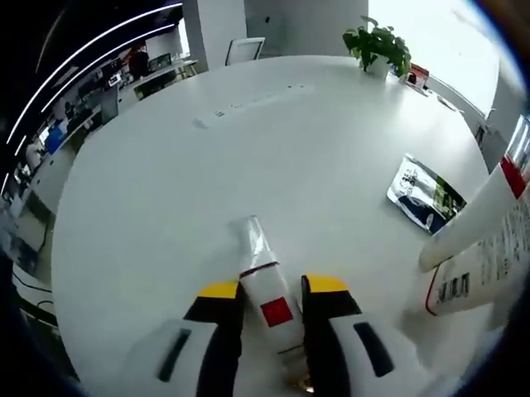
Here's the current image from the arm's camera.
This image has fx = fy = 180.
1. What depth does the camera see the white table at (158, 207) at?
It's 16.9cm away.
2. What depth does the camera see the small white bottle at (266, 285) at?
It's 9.2cm away.
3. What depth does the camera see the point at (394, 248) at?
It's 12.5cm away.
